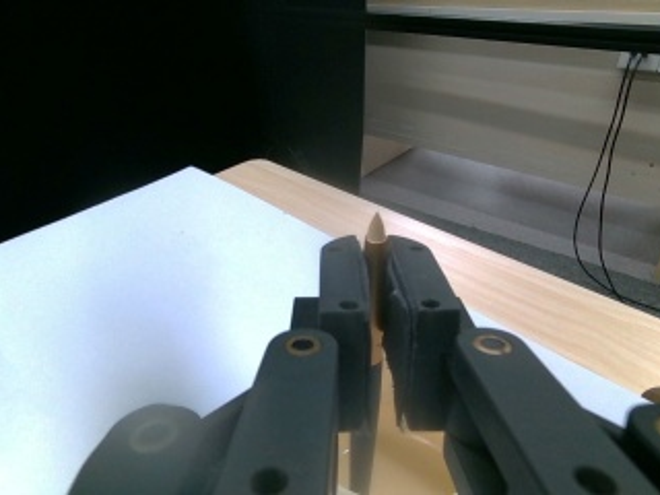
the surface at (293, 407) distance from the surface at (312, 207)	0.46 m
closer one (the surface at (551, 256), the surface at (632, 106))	the surface at (632, 106)
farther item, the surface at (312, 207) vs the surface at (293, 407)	the surface at (312, 207)
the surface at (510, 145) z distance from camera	1.38 m
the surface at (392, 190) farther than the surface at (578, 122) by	0.66 m
